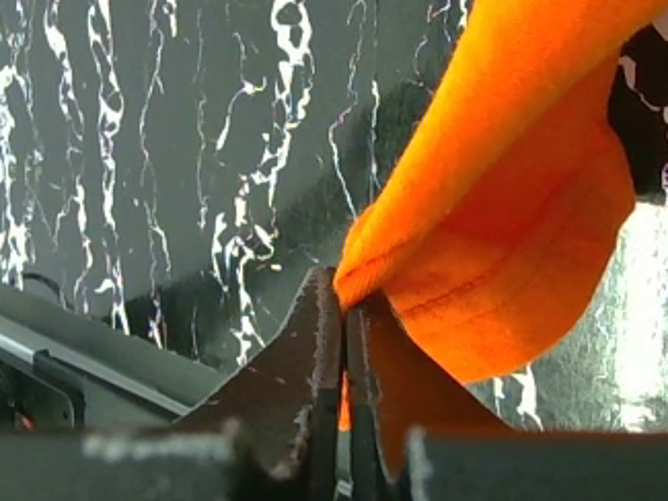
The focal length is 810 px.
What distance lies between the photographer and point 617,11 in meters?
0.132

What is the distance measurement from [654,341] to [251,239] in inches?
7.90

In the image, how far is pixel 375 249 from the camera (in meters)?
0.126

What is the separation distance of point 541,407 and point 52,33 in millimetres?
383

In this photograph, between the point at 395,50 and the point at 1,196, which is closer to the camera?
the point at 395,50

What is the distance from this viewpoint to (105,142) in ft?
1.571

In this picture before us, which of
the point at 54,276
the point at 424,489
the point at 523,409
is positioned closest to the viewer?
the point at 424,489

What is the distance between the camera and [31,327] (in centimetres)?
58.5

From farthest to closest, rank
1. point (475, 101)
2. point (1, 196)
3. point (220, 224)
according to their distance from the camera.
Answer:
point (1, 196), point (220, 224), point (475, 101)

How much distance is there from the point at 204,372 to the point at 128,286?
79mm

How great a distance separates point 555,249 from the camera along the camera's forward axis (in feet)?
0.621

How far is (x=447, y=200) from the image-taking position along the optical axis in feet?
0.420

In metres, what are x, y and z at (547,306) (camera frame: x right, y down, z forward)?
(0.047, 0.012, 0.177)

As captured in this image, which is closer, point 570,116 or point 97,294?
point 570,116

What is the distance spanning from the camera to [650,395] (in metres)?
0.265

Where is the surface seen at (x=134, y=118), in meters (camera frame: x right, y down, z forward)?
(-0.113, -0.075, 0.454)

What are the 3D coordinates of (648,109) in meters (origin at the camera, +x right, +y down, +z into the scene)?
(0.100, -0.045, 0.250)

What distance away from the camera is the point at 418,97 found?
0.313 meters

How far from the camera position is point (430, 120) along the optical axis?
12.6 cm

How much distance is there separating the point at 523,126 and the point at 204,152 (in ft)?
0.974

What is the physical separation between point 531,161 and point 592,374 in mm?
124

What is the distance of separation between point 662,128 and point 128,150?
30.9 cm

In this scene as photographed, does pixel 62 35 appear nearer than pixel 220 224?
No
